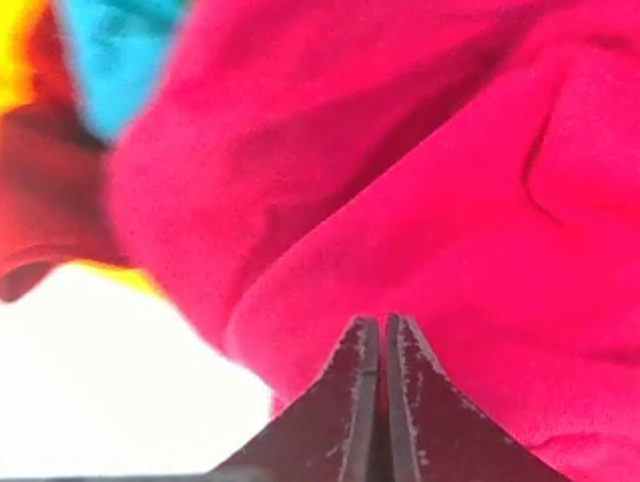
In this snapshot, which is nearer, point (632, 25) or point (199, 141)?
point (632, 25)

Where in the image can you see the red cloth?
[508, 49]

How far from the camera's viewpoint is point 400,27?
23.1 centimetres

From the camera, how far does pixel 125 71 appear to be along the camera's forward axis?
263 millimetres

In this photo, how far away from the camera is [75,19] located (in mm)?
268

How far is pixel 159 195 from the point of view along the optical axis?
25.4 cm

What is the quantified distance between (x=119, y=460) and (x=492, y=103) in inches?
9.68

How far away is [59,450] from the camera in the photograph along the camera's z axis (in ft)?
1.194

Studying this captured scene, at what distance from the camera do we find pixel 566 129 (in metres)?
0.187

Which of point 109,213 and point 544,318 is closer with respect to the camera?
point 544,318

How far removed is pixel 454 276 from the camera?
188mm

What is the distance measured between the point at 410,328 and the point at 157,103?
147 millimetres

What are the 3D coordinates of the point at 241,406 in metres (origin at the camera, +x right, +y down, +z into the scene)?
(-0.033, 0.072, 0.342)

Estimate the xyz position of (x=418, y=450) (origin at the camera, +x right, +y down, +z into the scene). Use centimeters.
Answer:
(1.1, 2.2, 8.3)

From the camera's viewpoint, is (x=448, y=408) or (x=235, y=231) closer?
(x=448, y=408)

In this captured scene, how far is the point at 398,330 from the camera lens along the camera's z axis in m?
0.133

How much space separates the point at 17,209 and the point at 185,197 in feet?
0.181

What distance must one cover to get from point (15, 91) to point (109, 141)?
6.6 cm
